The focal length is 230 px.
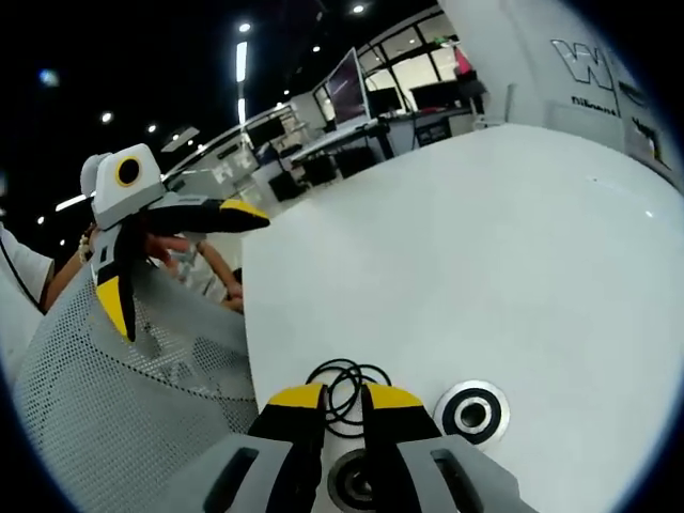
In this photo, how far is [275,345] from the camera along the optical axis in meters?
0.194

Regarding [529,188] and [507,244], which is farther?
[529,188]

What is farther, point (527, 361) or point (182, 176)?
point (182, 176)

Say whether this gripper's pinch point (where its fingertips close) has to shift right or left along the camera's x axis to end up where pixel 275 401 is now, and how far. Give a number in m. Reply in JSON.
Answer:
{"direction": "left", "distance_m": 0.032}

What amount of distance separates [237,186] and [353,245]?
180.44 inches

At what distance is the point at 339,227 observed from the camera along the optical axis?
330 mm

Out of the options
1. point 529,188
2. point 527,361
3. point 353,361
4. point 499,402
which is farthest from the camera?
point 529,188

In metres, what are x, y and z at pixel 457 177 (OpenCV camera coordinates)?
(0.195, -0.159, 0.332)

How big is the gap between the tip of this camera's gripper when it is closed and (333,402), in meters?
0.031

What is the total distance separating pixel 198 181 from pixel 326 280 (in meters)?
4.917

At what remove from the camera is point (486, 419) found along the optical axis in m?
0.076

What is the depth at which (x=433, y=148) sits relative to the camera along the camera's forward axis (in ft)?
1.756

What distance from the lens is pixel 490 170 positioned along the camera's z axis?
32.1cm

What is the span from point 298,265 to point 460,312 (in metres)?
0.201

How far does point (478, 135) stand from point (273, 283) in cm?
76.6

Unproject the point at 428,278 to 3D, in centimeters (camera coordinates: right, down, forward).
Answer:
(7.4, 0.7, 19.2)

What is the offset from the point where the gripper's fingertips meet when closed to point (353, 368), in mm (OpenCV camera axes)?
(2, 8, 24)

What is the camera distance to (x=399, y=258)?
227mm

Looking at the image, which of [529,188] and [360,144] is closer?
[529,188]

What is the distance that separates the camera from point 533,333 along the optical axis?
0.111 meters

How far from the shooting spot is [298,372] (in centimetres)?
16.4

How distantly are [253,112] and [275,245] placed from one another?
15.599ft

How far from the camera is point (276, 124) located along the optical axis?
2.747 metres

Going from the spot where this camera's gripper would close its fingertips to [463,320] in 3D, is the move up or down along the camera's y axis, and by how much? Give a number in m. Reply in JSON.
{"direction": "up", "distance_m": 0.025}

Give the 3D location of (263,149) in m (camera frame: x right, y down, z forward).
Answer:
(-1.257, -1.873, 2.970)

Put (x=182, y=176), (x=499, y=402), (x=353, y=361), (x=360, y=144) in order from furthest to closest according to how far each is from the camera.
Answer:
(x=182, y=176) → (x=360, y=144) → (x=353, y=361) → (x=499, y=402)

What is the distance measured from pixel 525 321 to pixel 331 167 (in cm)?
332.1
